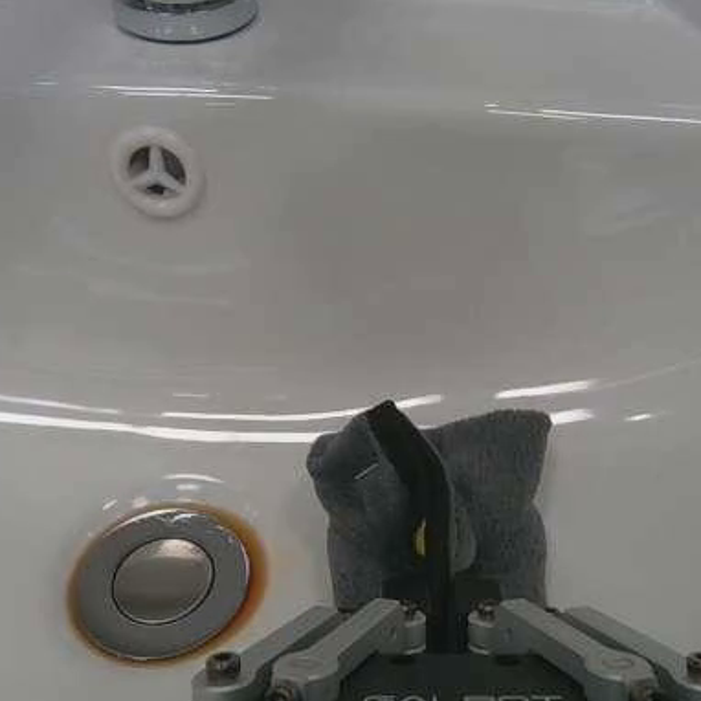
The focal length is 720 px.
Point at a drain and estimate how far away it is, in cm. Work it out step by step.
Pixel: (162, 584)
Edges: (76, 614), (246, 551)
Size in the image = √((246 − 76)² + (614 − 551)²) = 181 px
Physical size ≈ 6.0 cm
Depth = focal length × physical size / size in the image = 720 × 6.0 / 181 = 23.9 cm
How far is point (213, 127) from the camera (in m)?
0.228
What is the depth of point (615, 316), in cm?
25.3
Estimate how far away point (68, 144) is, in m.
0.231
